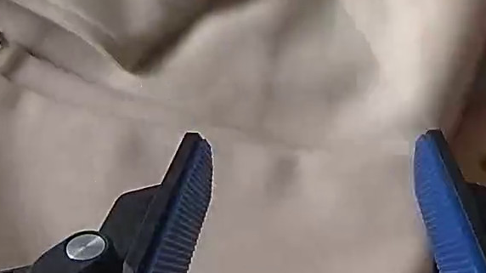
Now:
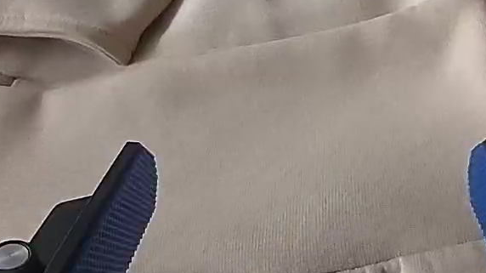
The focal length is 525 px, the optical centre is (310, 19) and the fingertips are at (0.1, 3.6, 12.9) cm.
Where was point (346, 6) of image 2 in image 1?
[334, 91]
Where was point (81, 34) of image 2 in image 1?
[94, 37]
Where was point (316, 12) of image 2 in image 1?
[307, 86]
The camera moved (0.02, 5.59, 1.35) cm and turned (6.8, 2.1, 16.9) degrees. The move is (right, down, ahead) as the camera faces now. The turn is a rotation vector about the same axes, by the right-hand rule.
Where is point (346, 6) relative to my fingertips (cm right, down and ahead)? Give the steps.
In image 1: (334, 91)
Lens distortion: small
Corrected for the turn = (334, 91) rotated by (-6.8, -2.1, -16.9) degrees = (345, 147)
Shift in y = 147 − 6 = 141 px
Pixels from centre = 147 − 19 = 128 px
Depth = (focal length × move down − pixels from centre × move ahead) ÷ shift = (525 × 5.59 − 128 × 1.35) ÷ 141 = (2934.75 − 172.8) ÷ 141 = 2761.95 ÷ 141 = 19.6 cm
Right of the camera = (x − centre x) × depth ÷ focal length = (346 − 310) × 19.6 ÷ 525 = 1.3 cm
Down from the camera = (y − centre y) × depth ÷ focal length = (6 − 19) × 19.6 ÷ 525 = -0.5 cm
Offset = (right, down, depth) − fingertips = (1.3, -0.5, 19.6) − (0.1, 3.6, 12.9) = (1.2, -4.1, 6.7) cm
Between the fingers? no
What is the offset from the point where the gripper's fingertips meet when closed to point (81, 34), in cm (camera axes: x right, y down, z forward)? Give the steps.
In image 1: (94, 37)
Lens distortion: noticeable, but triangulation still works here
Corrected for the turn = (94, 37) rotated by (-6.8, -2.1, -16.9) degrees = (92, 167)
Shift in y = 167 − 34 = 133 px
Pixels from centre = 167 − 19 = 148 px
Depth = (focal length × move down − pixels from centre × move ahead) ÷ shift = (525 × 5.59 − 148 × 1.35) ÷ 133 = (2934.75 − 199.8) ÷ 133 = 2734.95 ÷ 133 = 20.6 cm
Right of the camera ≈ -9.6 cm
Down from the camera ≈ 0.6 cm
Offset = (right, down, depth) − fingertips = (-9.6, 0.6, 20.6) − (0.1, 3.6, 12.9) = (-9.7, -3.0, 7.7) cm
Between the fingers? no
